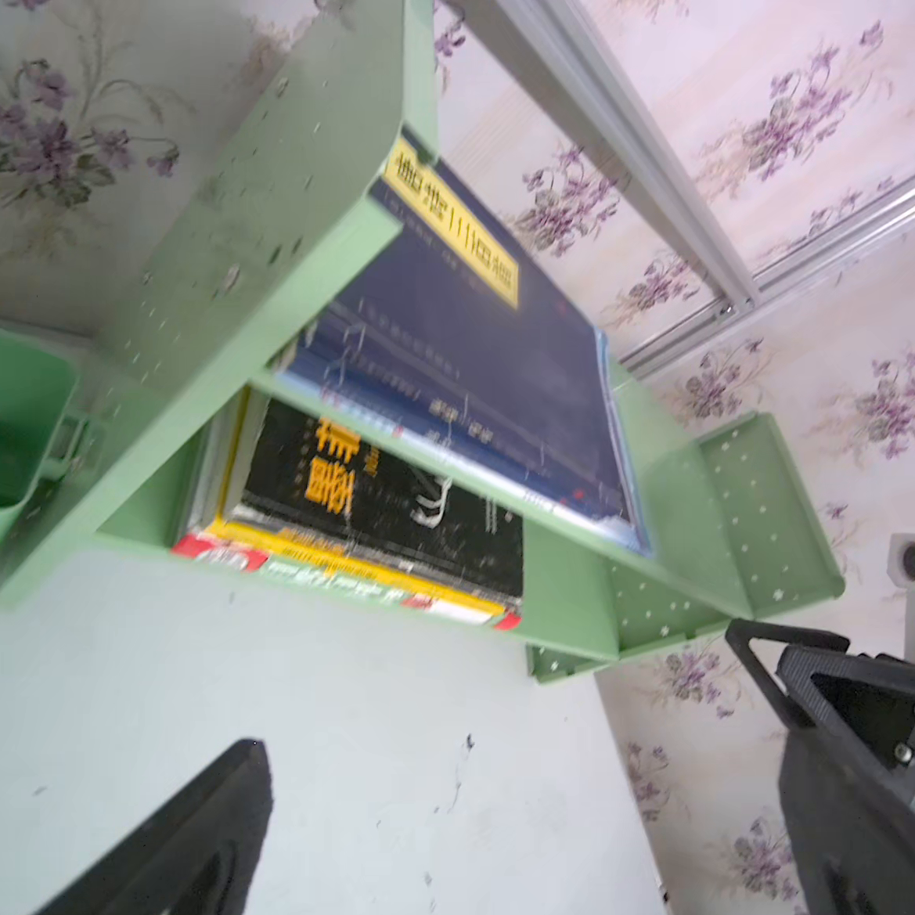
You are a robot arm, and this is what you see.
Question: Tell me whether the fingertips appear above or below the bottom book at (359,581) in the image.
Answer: below

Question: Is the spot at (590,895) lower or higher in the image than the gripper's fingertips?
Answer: lower

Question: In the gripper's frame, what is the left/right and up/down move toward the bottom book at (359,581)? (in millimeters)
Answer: left by 100mm, down by 116mm

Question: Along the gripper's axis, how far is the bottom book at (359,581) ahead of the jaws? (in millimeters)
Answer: 196mm

